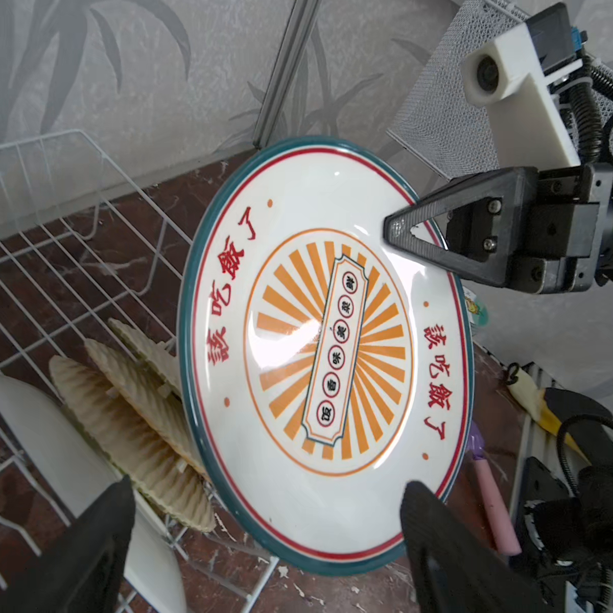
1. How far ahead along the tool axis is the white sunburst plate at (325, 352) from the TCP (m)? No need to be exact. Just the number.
0.09
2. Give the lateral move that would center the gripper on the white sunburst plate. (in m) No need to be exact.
right 0.03
